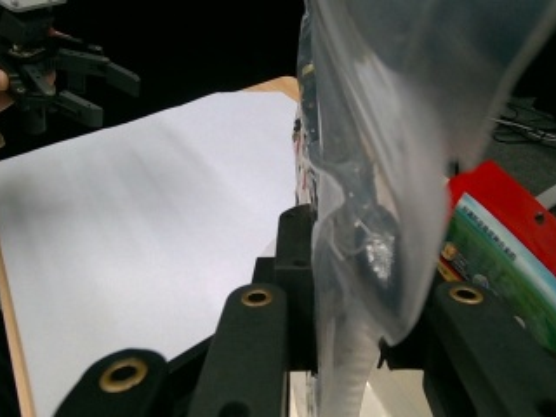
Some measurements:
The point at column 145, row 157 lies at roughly 60.6 cm from the camera.
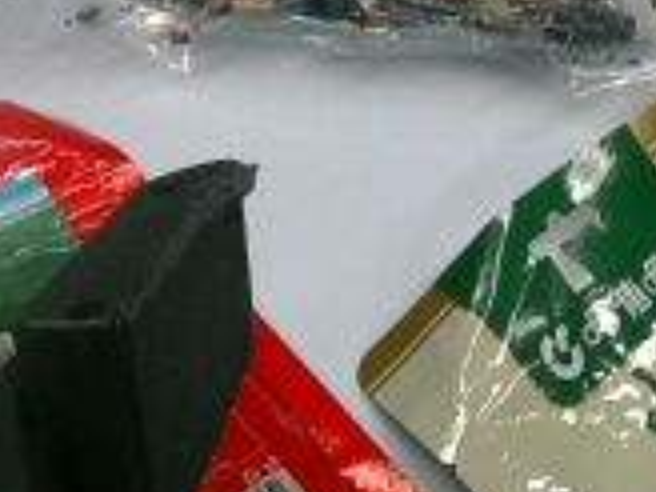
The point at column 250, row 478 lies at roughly 16.4 cm from the camera.
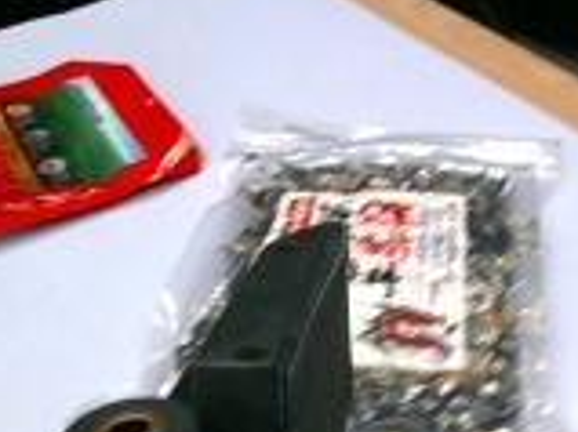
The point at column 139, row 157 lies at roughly 48.6 cm from the camera.
